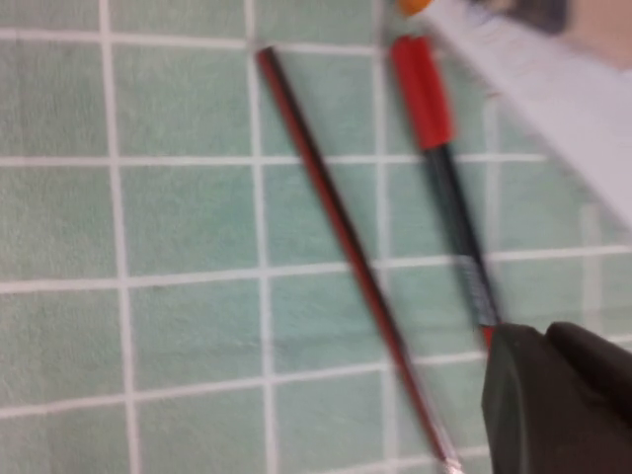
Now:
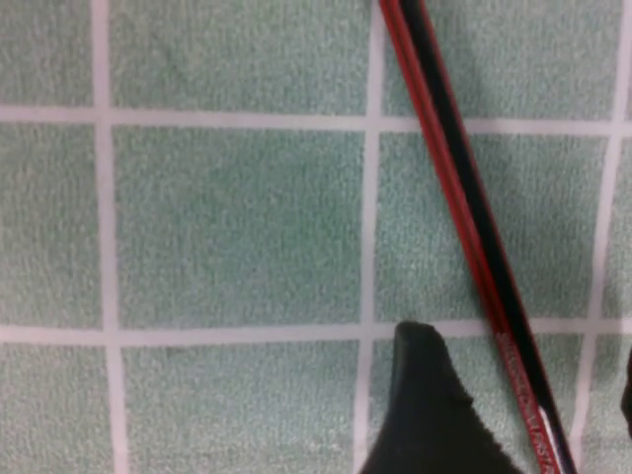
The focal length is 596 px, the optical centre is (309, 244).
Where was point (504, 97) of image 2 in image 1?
[323, 145]
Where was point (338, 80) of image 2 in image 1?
[237, 139]
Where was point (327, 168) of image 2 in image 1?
[235, 184]
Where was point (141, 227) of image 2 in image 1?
[136, 220]
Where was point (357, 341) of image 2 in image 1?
[259, 278]
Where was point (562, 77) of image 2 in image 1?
[351, 134]
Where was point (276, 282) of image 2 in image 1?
[211, 248]
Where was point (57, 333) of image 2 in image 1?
[89, 282]
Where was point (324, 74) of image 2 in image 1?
[230, 136]
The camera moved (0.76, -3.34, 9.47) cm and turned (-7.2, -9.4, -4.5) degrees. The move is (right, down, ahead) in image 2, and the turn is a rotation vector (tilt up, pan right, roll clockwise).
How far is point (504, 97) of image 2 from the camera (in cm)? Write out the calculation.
Match in image 1: (323, 145)
Lens distortion: small
With the camera's turn undone = (323, 145) rotated by (7.2, 9.4, 4.5) degrees = (435, 69)
Disparity in x = 435 − 504 = -69 px
Pixels from centre = 435 − 309 = 126 px
Depth = (focal length × move right − pixels from centre × move ahead) ÷ disparity = (596 × 0.76 − 126 × 9.47) ÷ (-69) = (452.96 − 1193.22) ÷ (-69) = -740.26 ÷ (-69) = 10.7 cm
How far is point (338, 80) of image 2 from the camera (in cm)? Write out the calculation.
Match in image 1: (237, 139)
Lens distortion: small
With the camera's turn undone = (237, 139) rotated by (7.2, 9.4, 4.5) degrees = (346, 59)
Disparity in y = 59 − 80 = -21 px
Pixels from centre = 59 − 244 = -185 px
Depth = (focal length × move down − pixels from centre × move ahead) ÷ disparity = (596 × (-3.34) − (-185) × 9.47) ÷ (-21) = (-1990.64 − (-1751.95)) ÷ (-21) = -238.69 ÷ (-21) = 11.4 cm
